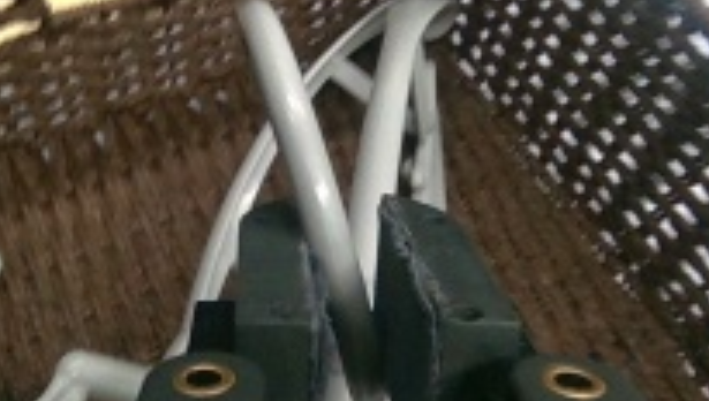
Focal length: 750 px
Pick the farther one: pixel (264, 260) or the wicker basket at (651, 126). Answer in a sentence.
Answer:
The more distant is the wicker basket at (651, 126).
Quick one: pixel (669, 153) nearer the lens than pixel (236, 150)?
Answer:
yep
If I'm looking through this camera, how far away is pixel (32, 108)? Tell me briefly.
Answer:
Roughly 299 millimeters from the viewpoint.
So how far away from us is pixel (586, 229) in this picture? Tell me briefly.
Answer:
About 324 millimeters from the camera.
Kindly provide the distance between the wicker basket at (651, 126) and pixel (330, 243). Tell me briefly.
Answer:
Close to 209 millimeters.
